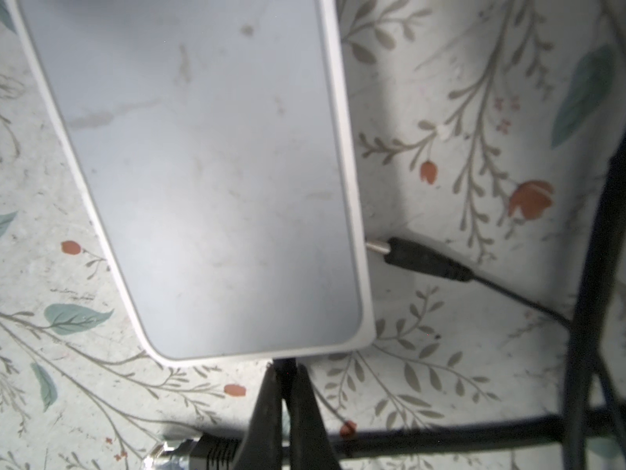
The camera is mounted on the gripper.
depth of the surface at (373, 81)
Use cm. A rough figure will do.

Approximately 7cm.

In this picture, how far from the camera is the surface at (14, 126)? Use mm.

It's roughly 78mm from the lens.

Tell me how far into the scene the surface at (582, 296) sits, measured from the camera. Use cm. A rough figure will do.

Estimated at 8cm.

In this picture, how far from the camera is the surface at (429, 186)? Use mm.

That's 83mm.

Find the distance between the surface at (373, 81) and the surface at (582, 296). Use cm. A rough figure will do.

They're about 8cm apart.

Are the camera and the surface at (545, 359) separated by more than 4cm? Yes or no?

Yes.

